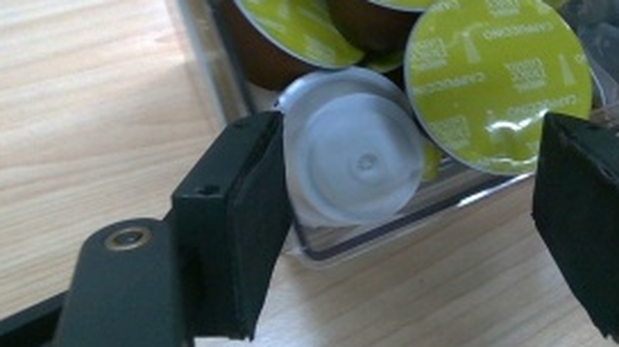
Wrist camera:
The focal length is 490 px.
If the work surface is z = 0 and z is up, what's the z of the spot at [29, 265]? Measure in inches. 0.0 in
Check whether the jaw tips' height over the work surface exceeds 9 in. no
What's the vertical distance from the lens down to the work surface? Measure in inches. 7.2 in
